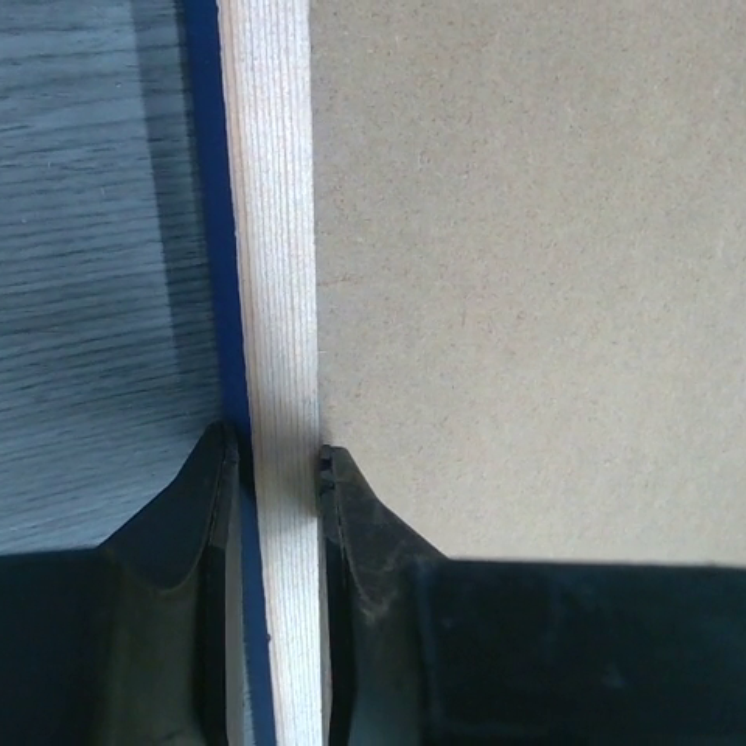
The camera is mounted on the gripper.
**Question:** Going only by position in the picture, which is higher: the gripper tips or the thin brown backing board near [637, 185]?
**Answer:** The thin brown backing board near [637, 185].

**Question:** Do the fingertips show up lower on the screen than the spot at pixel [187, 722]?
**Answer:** No.

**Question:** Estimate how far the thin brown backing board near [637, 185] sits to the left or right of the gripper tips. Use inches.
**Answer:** Right by 3 in.

